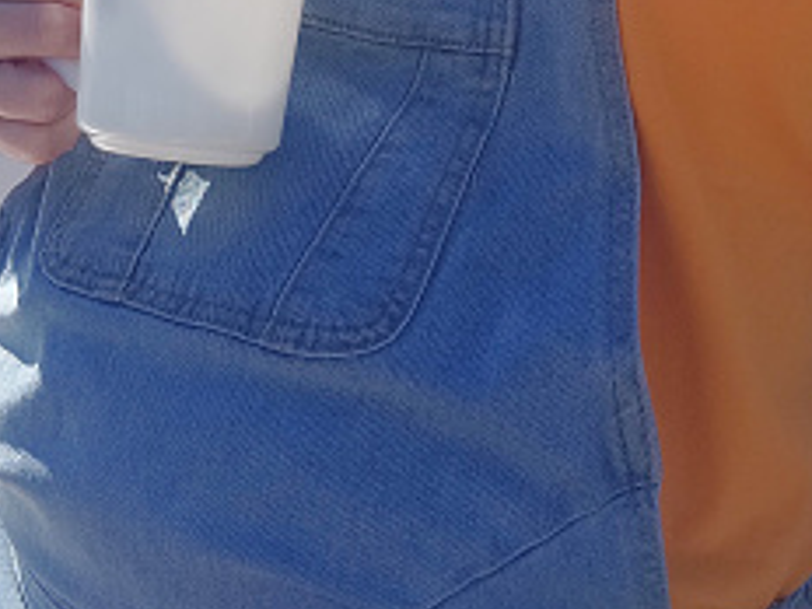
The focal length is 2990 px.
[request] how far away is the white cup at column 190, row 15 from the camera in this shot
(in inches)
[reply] 40.1 in
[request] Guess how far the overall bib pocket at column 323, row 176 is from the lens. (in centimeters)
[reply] 107.4 cm
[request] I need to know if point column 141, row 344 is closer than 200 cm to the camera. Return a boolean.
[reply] true
